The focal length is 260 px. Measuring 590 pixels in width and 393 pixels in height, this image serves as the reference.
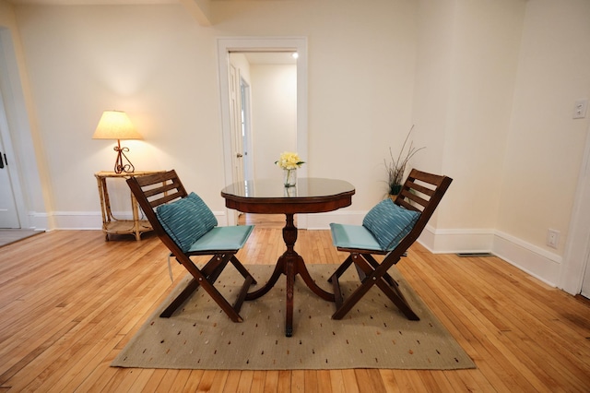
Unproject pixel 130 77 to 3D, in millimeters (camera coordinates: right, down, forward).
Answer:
(-1877, -1352, 3010)

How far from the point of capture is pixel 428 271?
222cm

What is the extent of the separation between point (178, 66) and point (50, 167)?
6.60ft

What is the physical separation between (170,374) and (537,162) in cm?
289

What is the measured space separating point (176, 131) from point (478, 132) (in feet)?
10.4

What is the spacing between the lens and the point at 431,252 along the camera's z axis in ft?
8.54

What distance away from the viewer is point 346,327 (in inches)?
60.5

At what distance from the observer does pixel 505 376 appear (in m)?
1.21

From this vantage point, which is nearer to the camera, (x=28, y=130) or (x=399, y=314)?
(x=399, y=314)

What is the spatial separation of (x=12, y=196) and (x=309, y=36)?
4086 millimetres

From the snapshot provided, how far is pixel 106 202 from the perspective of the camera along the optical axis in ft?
9.96

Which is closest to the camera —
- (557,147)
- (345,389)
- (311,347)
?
(345,389)

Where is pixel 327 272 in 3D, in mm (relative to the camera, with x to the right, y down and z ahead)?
(274, 637, 2209)

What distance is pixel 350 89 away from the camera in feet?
10.0

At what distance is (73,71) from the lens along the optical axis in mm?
3000

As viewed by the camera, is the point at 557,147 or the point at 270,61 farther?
the point at 270,61

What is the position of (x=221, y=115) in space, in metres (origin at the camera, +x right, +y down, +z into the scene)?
(-0.86, -0.95, 3.09)

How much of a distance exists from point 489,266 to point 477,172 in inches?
33.1

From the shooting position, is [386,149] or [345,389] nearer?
[345,389]

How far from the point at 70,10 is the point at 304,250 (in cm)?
364

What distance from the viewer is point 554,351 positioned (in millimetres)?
1356

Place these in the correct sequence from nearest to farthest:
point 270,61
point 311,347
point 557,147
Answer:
point 311,347 → point 557,147 → point 270,61

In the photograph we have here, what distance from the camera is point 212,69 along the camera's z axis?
300 centimetres
